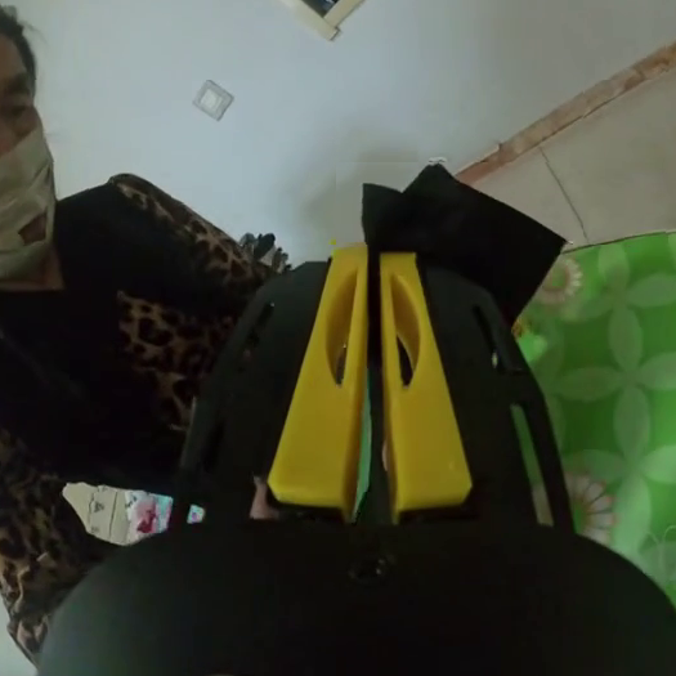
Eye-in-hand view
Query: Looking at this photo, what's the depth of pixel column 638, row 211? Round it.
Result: 99 cm.
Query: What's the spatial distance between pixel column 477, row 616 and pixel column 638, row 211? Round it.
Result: 154 cm.
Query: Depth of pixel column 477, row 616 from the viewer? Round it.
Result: 4 cm.
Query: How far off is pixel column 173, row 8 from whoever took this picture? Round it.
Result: 104 cm.
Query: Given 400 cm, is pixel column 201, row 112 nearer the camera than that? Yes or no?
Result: Yes.
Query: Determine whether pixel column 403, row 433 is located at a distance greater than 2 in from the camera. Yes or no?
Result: Yes.
